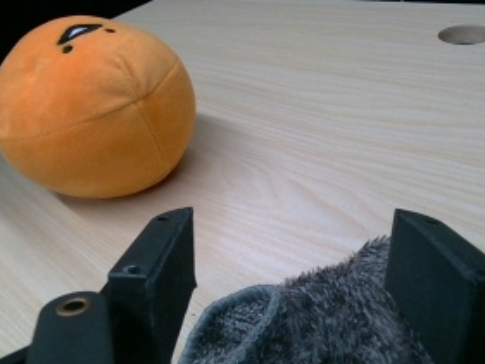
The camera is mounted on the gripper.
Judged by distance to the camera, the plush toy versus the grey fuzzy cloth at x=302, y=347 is farther.
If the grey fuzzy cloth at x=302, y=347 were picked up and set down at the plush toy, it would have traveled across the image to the left.
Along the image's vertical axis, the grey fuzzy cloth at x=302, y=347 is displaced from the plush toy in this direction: down.
